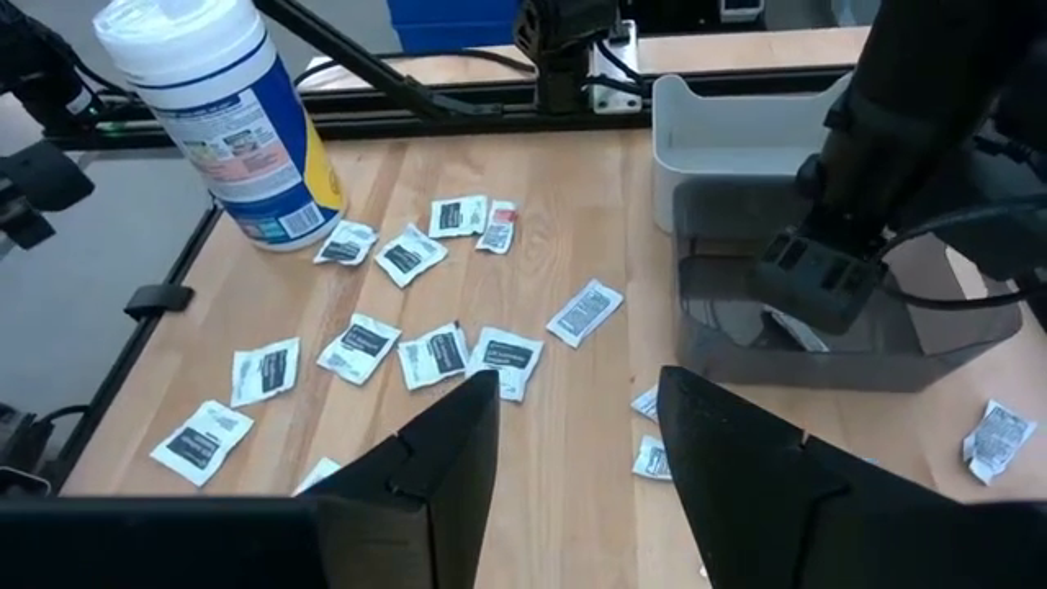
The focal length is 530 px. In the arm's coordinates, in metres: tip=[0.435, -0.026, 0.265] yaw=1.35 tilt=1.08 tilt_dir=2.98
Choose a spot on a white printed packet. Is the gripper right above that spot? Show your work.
White printed packet: at (507, 352)
Spot straight below the gripper: below the picture
Error right in the picture ≈ -0.052 m
Error up in the picture ≈ 0.183 m
Picture right, in the arm's axes = (cos(yaw), sin(yaw)) = (cos(1.35), sin(1.35)) = (0.219, 0.976)
Picture up, in the arm's axes = (-sin(yaw), cos(yaw)) = (-0.976, 0.219)
Move = error right × picture right + error up × picture up = -0.052 × (0.219, 0.976) + 0.183 × (-0.976, 0.219) = (-0.190, -0.011) m
New position = tip + move = (0.435, -0.026) + (-0.190, -0.011) = (0.245, -0.037) m
Distance to move = √((-0.190)² + (-0.011)²) = 0.190 m
Lined up (within 0.02 m)? 0.190 ≥ 0.02, so no
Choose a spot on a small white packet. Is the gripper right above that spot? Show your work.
Small white packet: at (594, 303)
Spot straight below the gripper: below the picture
Error right in the picture ≈ 0.019 m
Error up in the picture ≈ 0.227 m
Picture right, in the arm's axes = (cos(yaw), sin(yaw)) = (cos(1.35), sin(1.35)) = (0.219, 0.976)
Picture up, in the arm's axes = (-sin(yaw), cos(yaw)) = (-0.976, 0.219)
Move = error right × picture right + error up × picture up = 0.019 × (0.219, 0.976) + 0.227 × (-0.976, 0.219) = (-0.217, 0.068) m
New position = tip + move = (0.435, -0.026) + (-0.217, 0.068) = (0.218, 0.042) m
Distance to move = √((-0.217)² + 0.068²) = 0.227 m
Lined up (within 0.02 m)? 0.227 ≥ 0.02, so no
